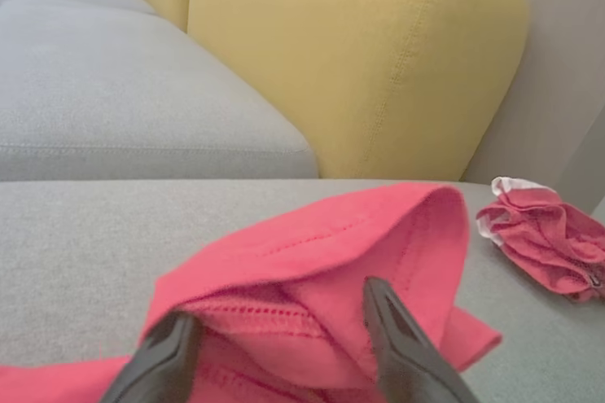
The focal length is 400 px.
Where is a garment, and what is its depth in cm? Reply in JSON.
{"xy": [558, 244], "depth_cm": 37.5}
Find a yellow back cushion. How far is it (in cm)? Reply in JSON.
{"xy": [370, 34], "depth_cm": 65.3}
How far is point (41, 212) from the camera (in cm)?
32.9
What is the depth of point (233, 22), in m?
1.092
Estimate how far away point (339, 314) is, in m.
0.100
